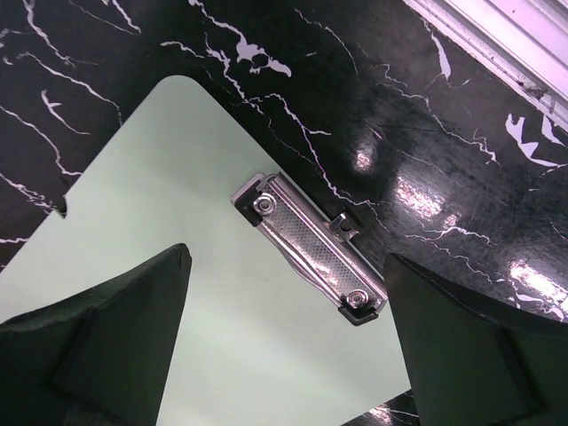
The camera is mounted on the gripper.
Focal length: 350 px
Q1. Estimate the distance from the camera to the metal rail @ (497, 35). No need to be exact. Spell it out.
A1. fourteen centimetres

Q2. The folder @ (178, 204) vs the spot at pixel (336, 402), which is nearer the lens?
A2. the folder @ (178, 204)

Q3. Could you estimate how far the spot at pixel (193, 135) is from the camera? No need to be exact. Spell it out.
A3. seventeen centimetres

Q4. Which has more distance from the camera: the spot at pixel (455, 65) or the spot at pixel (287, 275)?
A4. the spot at pixel (287, 275)

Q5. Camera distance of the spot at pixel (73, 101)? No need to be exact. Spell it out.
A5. seventeen centimetres

